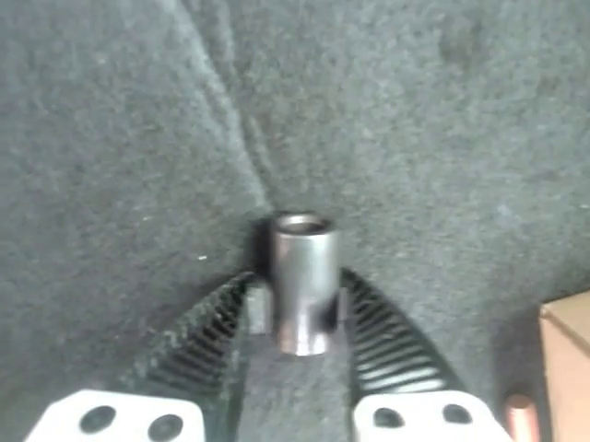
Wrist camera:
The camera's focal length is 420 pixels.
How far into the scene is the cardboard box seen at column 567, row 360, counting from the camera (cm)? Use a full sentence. The range from the camera to the cardboard box seen at column 567, row 360 is 14.1 centimeters.
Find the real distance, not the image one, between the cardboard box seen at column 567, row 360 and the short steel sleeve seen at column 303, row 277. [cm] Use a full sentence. The vector from the cardboard box seen at column 567, row 360 to the short steel sleeve seen at column 303, row 277 has a length of 10.1 centimeters.
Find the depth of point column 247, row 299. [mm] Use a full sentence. Point column 247, row 299 is at a depth of 111 millimeters.
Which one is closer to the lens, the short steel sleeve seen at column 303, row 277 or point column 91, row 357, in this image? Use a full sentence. In this photo, of the short steel sleeve seen at column 303, row 277 and point column 91, row 357, the one closer to the camera is the short steel sleeve seen at column 303, row 277.
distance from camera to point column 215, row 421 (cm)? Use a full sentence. From the lens, point column 215, row 421 is about 7.8 centimeters away.
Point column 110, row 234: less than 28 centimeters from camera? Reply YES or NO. YES
